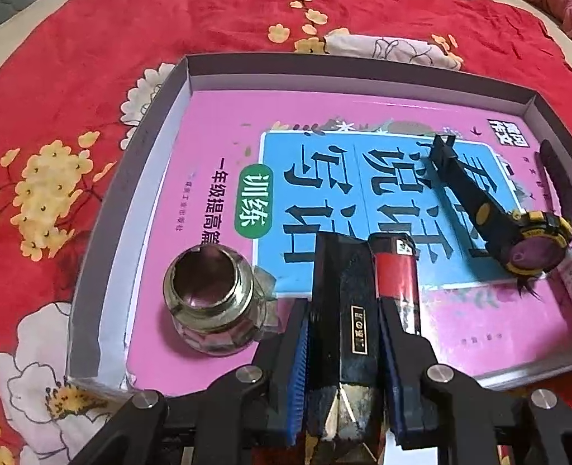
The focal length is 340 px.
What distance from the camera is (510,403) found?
0.06m

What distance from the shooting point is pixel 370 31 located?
0.998ft

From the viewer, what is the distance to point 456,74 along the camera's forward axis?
226mm

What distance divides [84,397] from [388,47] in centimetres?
33.6

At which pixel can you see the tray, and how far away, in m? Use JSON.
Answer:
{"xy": [138, 187], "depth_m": 0.176}

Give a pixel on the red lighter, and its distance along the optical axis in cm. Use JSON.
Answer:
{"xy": [394, 282], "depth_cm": 14.6}

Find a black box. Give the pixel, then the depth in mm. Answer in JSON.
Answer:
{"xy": [344, 332], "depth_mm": 98}

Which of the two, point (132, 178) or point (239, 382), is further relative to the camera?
point (132, 178)

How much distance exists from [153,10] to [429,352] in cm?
44.0

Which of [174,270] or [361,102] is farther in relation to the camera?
[361,102]

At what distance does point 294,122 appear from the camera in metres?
0.22

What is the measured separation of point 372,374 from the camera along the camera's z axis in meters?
0.09

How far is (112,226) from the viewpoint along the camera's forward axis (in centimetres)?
15.2

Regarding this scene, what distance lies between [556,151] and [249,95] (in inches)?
9.68

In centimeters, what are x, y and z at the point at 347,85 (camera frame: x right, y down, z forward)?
(4.4, -11.1, 23.9)

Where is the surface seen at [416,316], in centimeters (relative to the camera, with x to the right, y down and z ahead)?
(5.6, 3.7, 13.9)

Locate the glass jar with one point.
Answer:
(213,304)

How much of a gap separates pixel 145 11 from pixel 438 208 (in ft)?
1.31

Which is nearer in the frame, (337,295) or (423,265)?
(337,295)

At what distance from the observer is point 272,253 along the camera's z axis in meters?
0.17

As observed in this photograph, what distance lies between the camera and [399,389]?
0.240 ft
